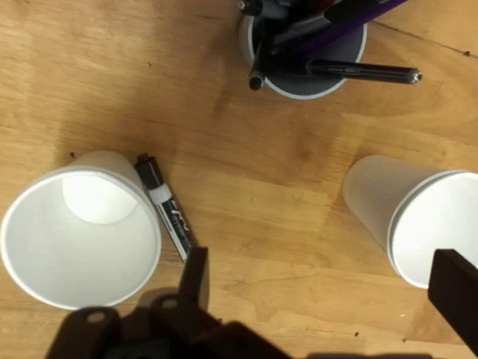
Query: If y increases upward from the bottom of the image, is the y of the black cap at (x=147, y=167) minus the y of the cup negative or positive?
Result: positive
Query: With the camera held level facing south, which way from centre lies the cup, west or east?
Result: east
